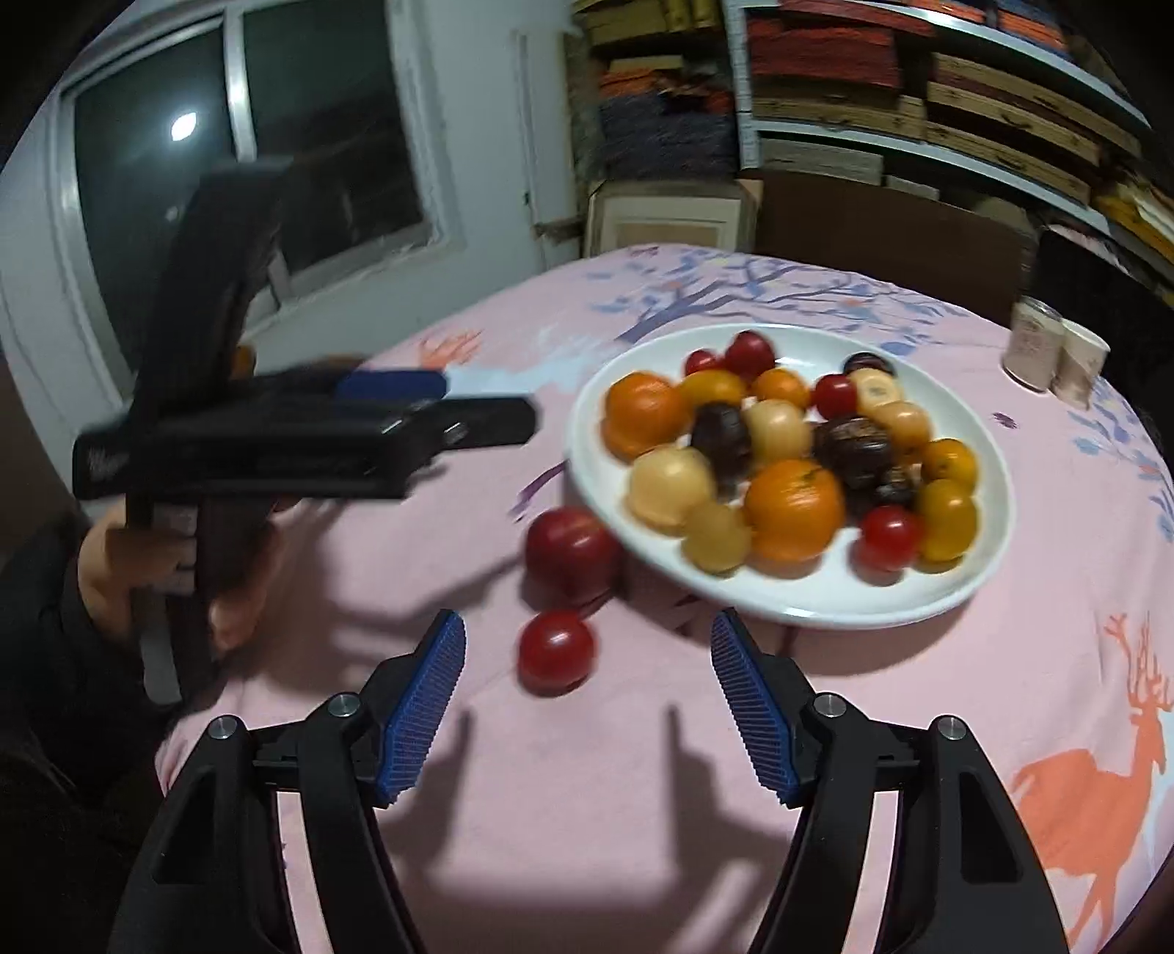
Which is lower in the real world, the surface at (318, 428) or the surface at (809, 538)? the surface at (809, 538)
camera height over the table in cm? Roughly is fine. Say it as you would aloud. sixteen centimetres
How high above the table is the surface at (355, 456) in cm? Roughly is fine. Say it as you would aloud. eleven centimetres
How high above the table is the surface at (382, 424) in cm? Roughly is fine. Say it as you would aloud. eleven centimetres
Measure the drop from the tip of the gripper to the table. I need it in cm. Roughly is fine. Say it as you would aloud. five centimetres
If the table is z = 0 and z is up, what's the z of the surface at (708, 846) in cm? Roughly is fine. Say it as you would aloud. zero centimetres
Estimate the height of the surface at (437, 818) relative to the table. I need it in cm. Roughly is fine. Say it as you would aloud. zero centimetres
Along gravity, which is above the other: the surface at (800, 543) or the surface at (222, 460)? the surface at (222, 460)
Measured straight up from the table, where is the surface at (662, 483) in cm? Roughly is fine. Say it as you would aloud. three centimetres
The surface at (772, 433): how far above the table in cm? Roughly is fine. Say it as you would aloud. three centimetres
